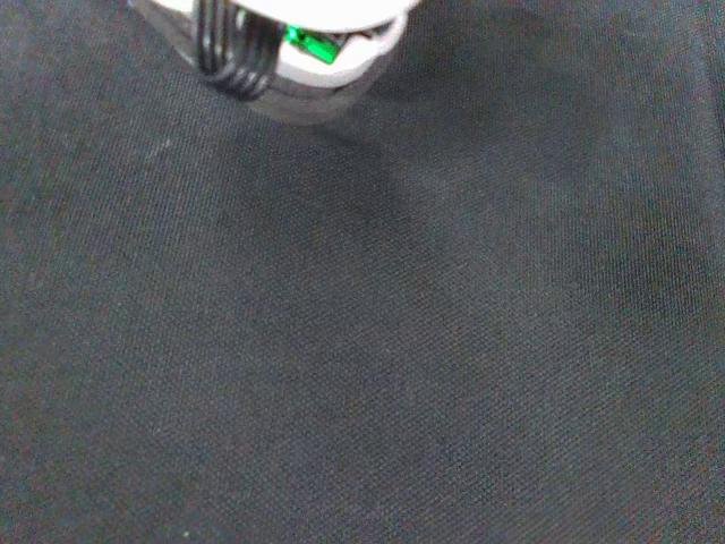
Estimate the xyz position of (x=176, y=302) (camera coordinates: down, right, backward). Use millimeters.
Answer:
(5, -33, -120)

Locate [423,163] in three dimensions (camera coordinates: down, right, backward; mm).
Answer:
(-22, 12, -140)

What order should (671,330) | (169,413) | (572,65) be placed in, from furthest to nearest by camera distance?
1. (572,65)
2. (671,330)
3. (169,413)

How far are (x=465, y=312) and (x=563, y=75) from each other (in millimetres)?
64

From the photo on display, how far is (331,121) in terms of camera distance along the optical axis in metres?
0.140

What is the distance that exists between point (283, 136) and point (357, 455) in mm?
63

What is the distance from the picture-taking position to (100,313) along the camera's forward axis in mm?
117

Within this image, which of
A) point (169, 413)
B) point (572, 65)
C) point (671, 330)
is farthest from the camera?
point (572, 65)

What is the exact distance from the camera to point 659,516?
0.394ft

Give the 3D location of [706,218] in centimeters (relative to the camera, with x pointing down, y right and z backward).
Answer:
(-1.2, 7.2, -14.9)

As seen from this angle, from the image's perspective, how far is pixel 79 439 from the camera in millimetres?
109

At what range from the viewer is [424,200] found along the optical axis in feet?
0.449

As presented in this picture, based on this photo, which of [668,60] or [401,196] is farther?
[668,60]

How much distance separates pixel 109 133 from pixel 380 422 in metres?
0.074

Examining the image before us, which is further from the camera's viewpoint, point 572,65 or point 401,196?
point 572,65

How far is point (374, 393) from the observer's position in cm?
12.0

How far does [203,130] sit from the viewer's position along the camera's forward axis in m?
0.135

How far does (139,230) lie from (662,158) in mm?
110

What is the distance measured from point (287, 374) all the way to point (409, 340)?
0.075 feet

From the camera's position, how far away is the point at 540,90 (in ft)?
0.503

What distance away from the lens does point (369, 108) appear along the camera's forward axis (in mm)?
144

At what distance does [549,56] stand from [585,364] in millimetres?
73

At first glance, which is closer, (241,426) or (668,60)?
(241,426)
